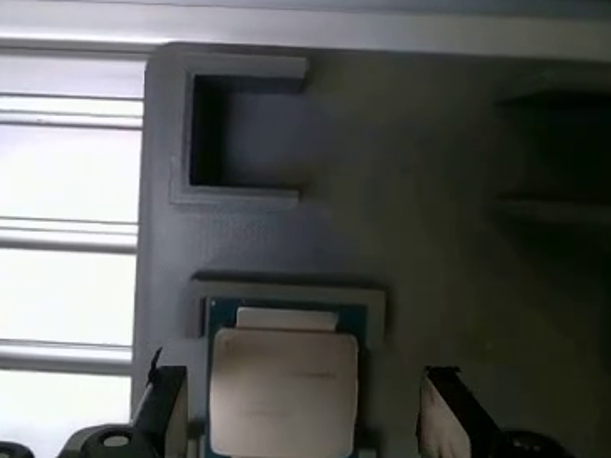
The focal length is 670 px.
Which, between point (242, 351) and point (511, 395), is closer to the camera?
point (242, 351)

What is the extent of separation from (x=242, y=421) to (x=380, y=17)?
0.422ft

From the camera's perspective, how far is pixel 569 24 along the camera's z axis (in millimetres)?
208

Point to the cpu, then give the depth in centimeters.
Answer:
(284, 393), 19.4 centimeters

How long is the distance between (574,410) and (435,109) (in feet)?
0.338

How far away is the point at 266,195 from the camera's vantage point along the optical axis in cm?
16.6

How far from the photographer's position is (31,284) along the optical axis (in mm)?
208

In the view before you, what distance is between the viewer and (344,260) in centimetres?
20.6

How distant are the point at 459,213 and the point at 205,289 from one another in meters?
0.080

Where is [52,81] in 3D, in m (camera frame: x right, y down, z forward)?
(-0.080, -0.047, 0.202)

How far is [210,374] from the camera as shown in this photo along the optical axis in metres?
0.197

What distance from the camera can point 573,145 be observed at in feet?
0.681

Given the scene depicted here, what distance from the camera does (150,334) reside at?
20.4cm

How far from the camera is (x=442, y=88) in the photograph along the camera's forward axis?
20.4cm

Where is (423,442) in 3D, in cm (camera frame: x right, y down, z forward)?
(2.6, 4.8, 15.5)

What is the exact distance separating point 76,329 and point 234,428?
2.40 inches
